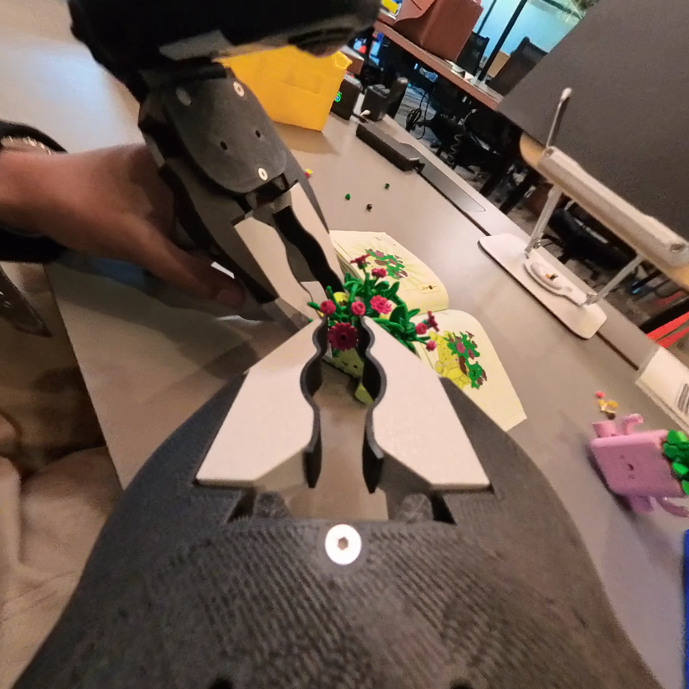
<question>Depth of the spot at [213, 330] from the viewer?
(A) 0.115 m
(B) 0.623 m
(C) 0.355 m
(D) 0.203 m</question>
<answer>(D) 0.203 m</answer>
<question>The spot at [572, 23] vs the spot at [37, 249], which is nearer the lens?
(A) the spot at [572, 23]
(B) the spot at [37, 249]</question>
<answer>(B) the spot at [37, 249]</answer>
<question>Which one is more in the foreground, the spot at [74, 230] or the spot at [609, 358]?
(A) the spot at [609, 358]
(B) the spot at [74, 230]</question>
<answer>(B) the spot at [74, 230]</answer>
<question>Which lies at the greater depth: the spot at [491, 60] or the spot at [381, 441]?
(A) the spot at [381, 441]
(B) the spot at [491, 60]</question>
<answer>(B) the spot at [491, 60]</answer>
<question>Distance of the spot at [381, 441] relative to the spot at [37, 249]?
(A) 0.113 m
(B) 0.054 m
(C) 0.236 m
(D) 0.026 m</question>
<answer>(C) 0.236 m</answer>
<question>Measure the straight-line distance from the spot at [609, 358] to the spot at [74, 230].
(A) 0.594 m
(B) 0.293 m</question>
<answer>(A) 0.594 m</answer>
